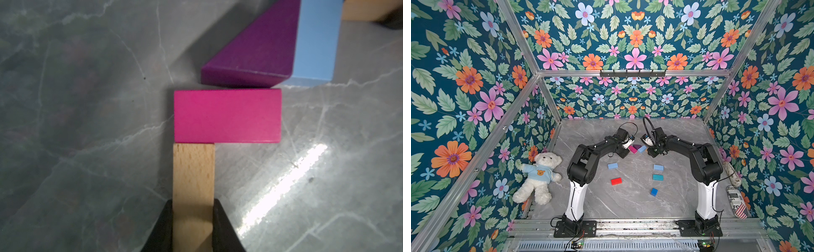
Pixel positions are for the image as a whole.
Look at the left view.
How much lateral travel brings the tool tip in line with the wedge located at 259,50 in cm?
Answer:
right: 3.1
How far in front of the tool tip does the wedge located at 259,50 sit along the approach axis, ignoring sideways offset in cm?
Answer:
1.3
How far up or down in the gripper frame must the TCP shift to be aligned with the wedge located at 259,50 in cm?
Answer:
up: 8.8
